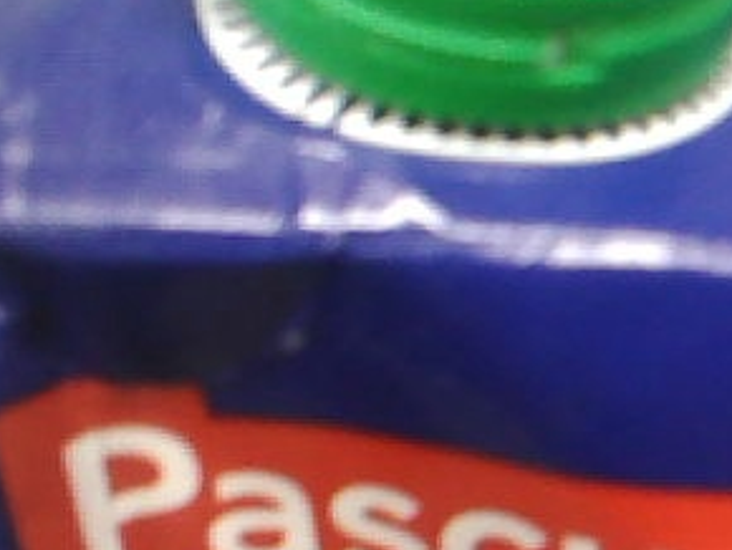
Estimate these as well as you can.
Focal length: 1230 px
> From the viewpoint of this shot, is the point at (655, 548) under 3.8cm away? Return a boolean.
False
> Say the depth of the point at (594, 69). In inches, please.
It's 2.1in away.
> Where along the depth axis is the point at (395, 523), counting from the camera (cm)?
The camera is 6.1cm from the point at (395, 523).
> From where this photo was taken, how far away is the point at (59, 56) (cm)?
6.3cm, roughly.
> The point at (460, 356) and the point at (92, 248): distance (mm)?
Estimated: 17mm.
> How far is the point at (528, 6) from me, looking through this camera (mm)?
Roughly 52mm.
